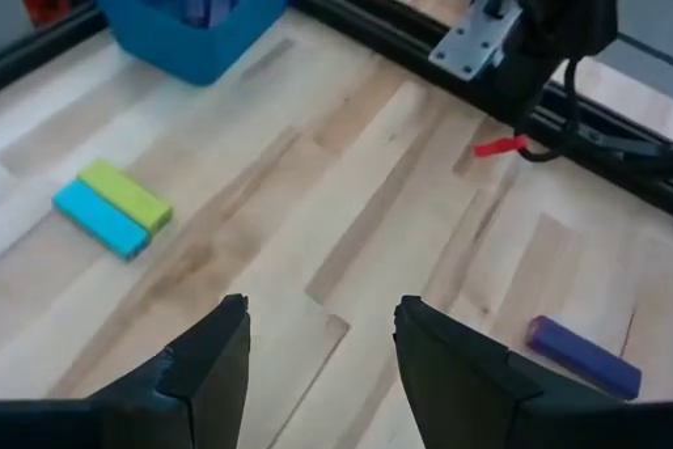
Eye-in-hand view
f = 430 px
Prompt: Would pushing the dark purple rectangular block seen at x=553, y=341 toward the gripper mean moving it rightward in the camera's view?
Response: no

Prompt: Turning the photo 90 degrees so its right edge becomes the bottom, would the cyan-blue block seen at x=79, y=202 be below or above the gripper?
Response: above

Prompt: From the camera's view, to catch the cyan-blue block seen at x=79, y=202 before it topples sideways into the dark purple rectangular block seen at x=553, y=341, put the support on its left or right side?
Response: right

Prompt: To crop the cyan-blue block seen at x=79, y=202 out of the photo while keeping the dark purple rectangular block seen at x=553, y=341, which edge should you trim from: bottom or top?
Response: top

